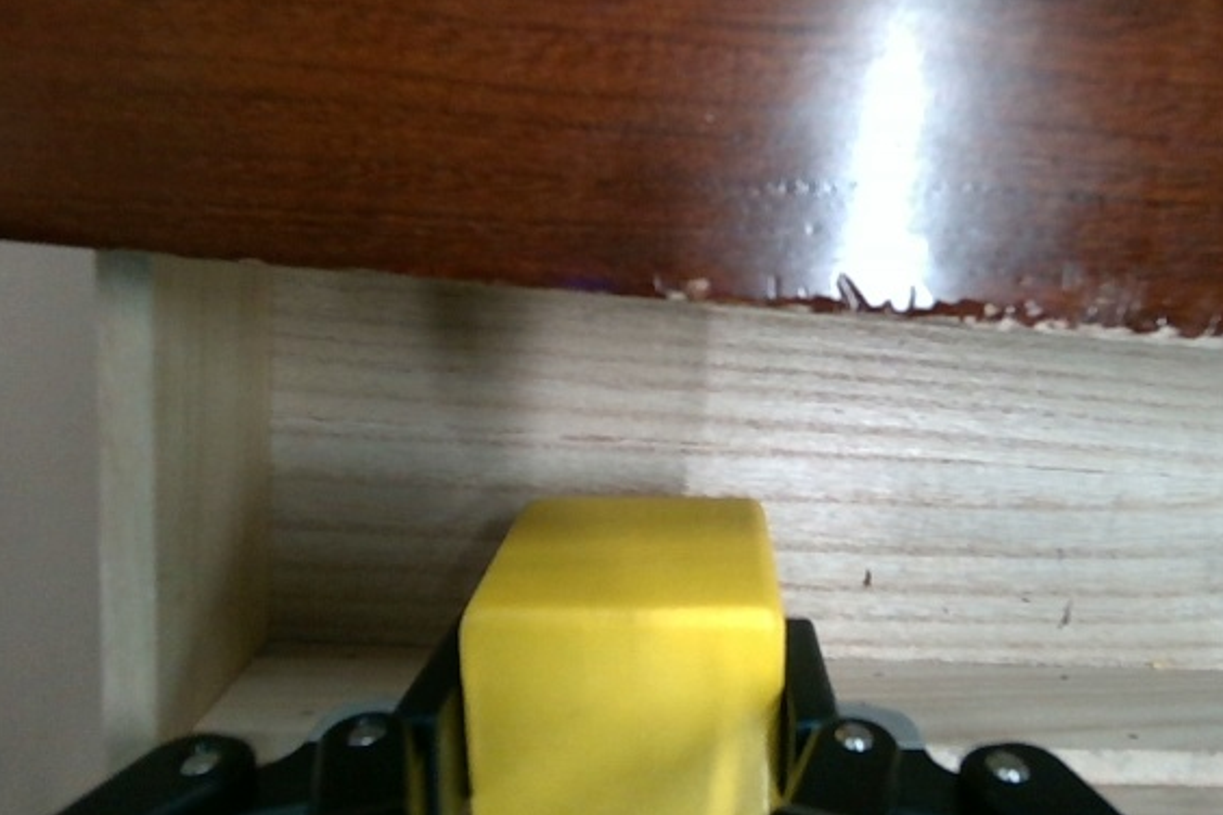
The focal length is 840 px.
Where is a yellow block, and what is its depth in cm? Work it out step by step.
Position in the image: (625, 625)
Edge pixels: (465, 687), (781, 687)
Size in the image = 781 − 465 = 316 px
Physical size ≈ 4.9 cm
Distance = focal length × physical size ÷ size in the image = 840 × 4.9 ÷ 316 = 13.0 cm
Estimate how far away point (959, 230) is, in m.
0.12
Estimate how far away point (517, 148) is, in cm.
11.5
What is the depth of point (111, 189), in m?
0.11
